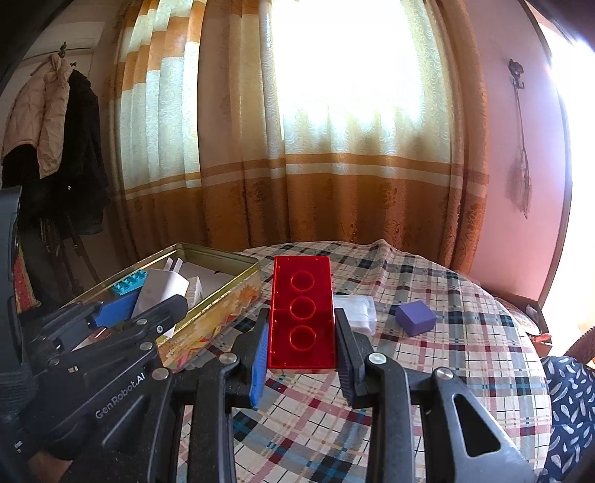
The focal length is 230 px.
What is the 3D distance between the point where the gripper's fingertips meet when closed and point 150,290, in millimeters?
117

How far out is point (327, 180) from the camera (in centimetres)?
68.6

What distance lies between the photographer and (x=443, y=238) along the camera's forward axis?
22.12 inches

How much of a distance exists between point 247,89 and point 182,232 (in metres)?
0.723

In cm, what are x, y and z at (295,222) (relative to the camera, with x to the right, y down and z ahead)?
(-1.5, -11.1, 75.4)

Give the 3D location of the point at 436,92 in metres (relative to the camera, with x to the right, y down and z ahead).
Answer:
(0.376, -0.454, 0.425)

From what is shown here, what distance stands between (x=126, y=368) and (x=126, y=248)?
1705mm

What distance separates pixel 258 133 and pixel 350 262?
585mm

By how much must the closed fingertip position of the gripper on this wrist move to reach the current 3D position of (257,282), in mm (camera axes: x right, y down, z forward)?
(-60, 0, 180)

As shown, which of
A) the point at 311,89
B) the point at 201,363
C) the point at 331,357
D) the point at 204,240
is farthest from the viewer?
the point at 204,240

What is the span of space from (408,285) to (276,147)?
58.8 centimetres

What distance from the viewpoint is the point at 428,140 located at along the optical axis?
53.4 centimetres

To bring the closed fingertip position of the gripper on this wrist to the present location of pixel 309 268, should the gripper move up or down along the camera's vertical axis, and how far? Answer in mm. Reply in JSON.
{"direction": "up", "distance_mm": 30}

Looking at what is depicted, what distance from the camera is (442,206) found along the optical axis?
1.781ft

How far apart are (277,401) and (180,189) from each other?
1028 mm

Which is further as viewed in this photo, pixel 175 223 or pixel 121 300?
pixel 175 223

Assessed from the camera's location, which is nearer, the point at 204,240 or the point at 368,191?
the point at 368,191

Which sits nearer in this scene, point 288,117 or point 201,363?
point 201,363

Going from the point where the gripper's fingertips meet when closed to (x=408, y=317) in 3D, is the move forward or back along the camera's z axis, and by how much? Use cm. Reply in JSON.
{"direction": "forward", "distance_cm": 10.5}

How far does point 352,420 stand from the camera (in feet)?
0.485

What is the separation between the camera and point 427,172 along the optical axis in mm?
562

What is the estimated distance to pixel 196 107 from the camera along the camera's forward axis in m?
0.627

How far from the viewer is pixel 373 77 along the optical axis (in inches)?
19.54

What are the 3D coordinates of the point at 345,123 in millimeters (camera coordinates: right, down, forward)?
(133, -388, 581)

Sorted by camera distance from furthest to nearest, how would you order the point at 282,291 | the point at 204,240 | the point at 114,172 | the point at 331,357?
the point at 114,172 → the point at 204,240 → the point at 282,291 → the point at 331,357

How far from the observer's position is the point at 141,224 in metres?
1.157

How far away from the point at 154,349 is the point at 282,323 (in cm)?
6.5
